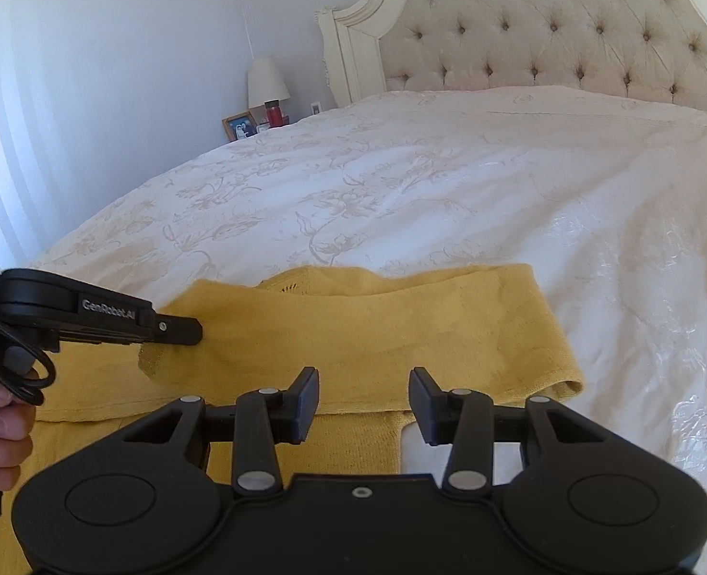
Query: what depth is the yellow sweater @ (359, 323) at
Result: 25.6 cm
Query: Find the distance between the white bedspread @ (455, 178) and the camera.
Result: 42.9 cm
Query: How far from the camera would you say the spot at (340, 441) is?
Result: 17.9 cm
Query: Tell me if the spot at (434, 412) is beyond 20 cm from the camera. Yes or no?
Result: no
